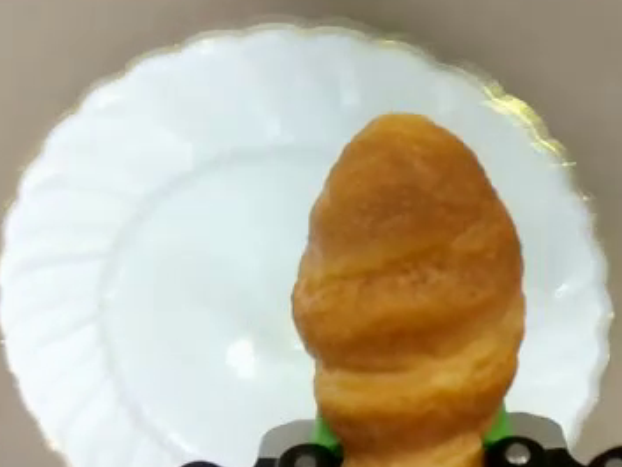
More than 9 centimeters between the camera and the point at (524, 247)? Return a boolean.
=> True
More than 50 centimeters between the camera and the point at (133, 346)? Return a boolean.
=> False
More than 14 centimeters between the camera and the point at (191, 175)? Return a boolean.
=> True
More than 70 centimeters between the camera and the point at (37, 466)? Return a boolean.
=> False
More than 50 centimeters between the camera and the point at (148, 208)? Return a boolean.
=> False
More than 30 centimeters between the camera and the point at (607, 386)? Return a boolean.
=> False
